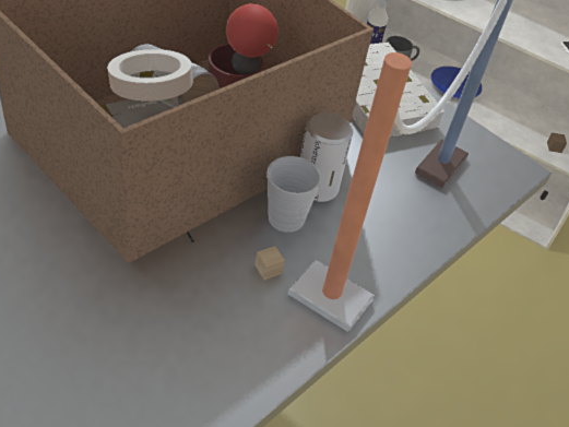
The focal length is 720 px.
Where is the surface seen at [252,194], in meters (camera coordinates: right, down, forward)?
(-0.045, -0.027, 1.047)

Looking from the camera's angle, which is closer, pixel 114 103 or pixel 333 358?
pixel 333 358

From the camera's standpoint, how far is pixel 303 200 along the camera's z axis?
0.95 meters

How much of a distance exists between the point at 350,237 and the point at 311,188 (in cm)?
17.9

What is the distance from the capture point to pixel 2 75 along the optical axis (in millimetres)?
981

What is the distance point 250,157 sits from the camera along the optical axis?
98.2 cm

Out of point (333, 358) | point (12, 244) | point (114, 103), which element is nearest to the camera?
point (333, 358)

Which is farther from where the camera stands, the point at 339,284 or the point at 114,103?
the point at 114,103

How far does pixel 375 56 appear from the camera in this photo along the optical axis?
1275 millimetres

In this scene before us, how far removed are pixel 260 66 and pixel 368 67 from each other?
214 millimetres

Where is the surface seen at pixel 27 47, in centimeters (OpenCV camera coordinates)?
(-29.9, -19.4, 87.2)

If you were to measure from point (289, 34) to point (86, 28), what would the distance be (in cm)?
29.8

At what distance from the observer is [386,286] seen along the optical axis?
3.165 feet

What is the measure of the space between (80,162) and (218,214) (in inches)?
7.97

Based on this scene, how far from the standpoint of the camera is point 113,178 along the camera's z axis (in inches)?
33.64

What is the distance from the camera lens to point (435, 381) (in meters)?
1.91

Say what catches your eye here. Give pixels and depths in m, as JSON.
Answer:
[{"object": "cube", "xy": [269, 262], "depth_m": 0.934}, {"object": "ball", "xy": [245, 63], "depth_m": 1.093}, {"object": "can", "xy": [328, 151], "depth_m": 0.979}, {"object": "cup", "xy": [295, 180], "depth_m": 1.012}]

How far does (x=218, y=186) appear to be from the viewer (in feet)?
3.19
